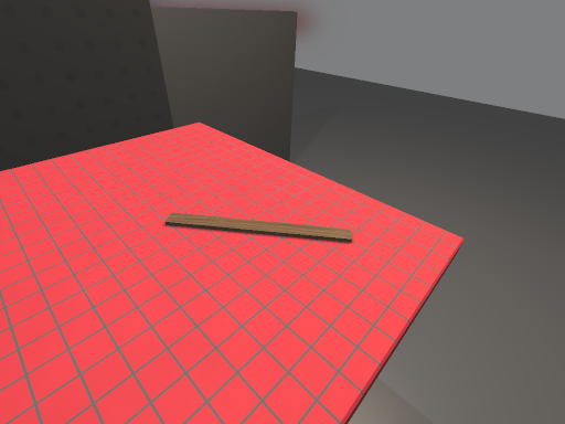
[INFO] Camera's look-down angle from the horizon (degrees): 36
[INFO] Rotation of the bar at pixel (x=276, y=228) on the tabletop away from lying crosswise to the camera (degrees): 6
